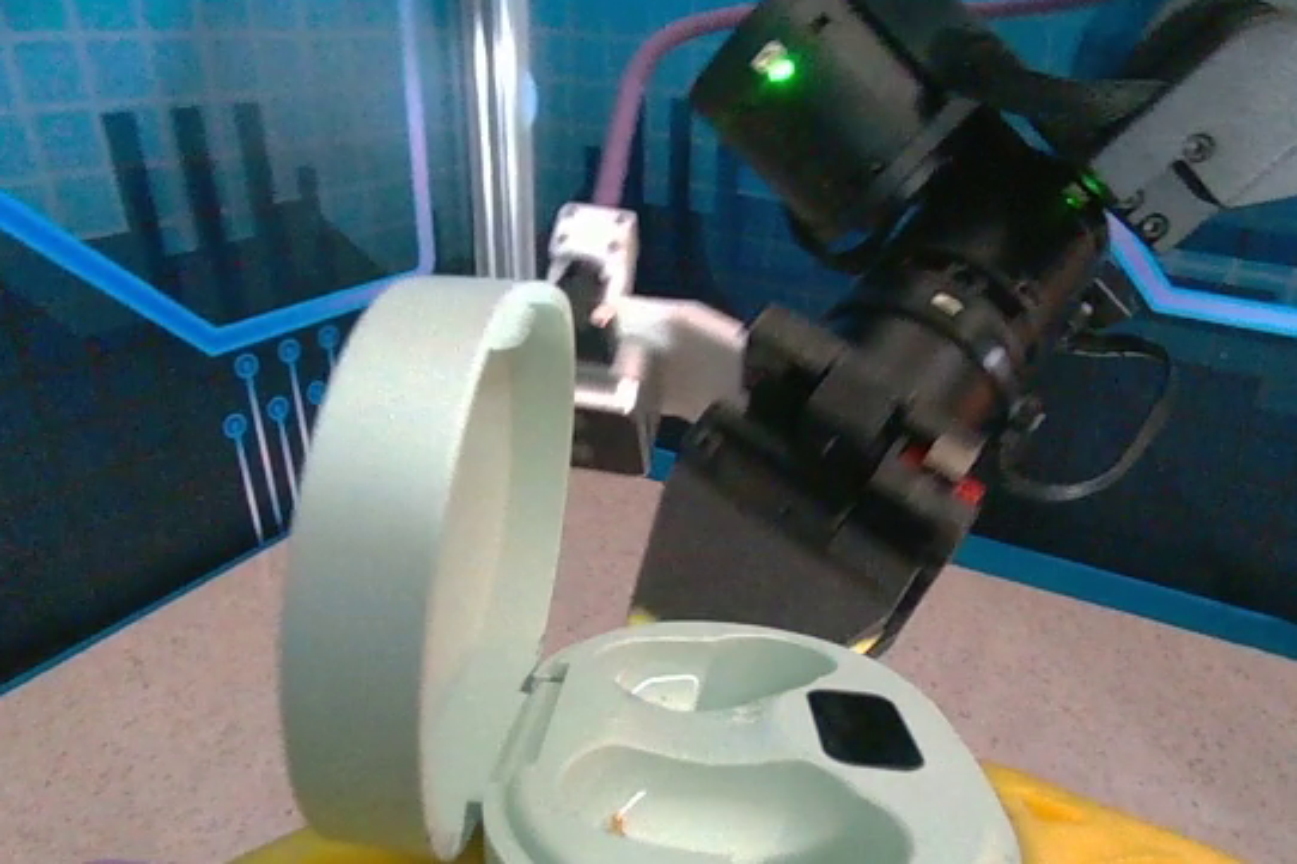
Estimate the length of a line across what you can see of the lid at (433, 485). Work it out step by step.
Actual size ≈ 3.6 cm
Endpoints: (374, 844), (468, 278)
Size in pixels = sqrt((468 - 374)^2 + (844 - 278)^2) = 574 px
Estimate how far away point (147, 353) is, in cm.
58.1
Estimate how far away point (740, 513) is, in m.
0.205
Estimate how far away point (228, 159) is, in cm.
59.7
